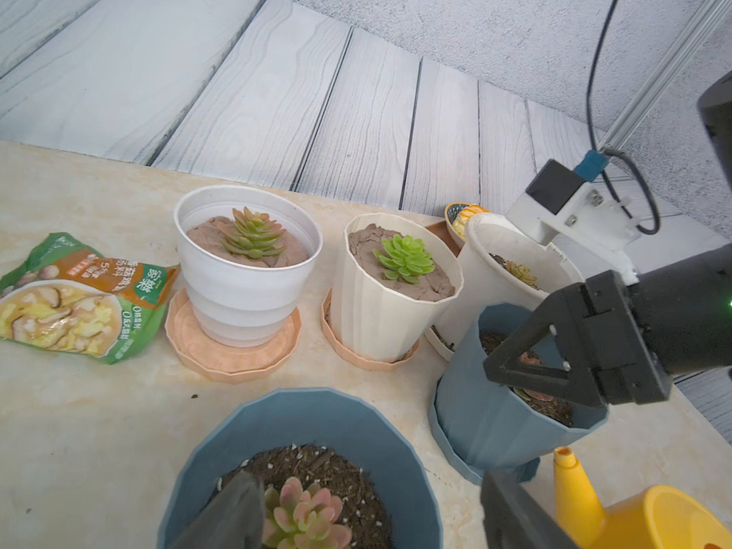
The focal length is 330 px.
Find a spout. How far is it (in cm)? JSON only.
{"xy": [581, 514], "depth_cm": 27.7}
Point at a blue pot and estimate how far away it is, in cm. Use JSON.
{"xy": [498, 435], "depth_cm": 29.5}
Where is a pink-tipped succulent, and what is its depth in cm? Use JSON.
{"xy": [303, 536], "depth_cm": 18.5}
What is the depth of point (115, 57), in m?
0.437
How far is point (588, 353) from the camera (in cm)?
18.9
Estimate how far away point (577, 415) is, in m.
0.324
